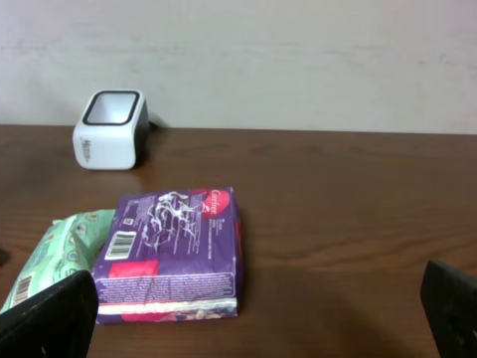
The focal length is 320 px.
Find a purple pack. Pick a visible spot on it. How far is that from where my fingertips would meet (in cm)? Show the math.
Where the fingertips would meet: at (251, 296), depth ~ 9.5 cm
Purple pack: at (168, 267), depth ~ 24.7 cm
Ahead = object depth - fingertip depth = 24.7 - 9.5 = 15.2 cm
Right of the fingertips ~ -6.4 cm
Down from the fingertips ~ 3.4 cm
Total distance = sqrt(ahead**2 + right**2 + down**2) = sqrt(15.2**2 + (-6.4)**2 + 3.4**2) = 16.8 cm
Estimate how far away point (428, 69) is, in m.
0.543
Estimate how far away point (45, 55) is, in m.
0.544
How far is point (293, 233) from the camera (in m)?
0.363
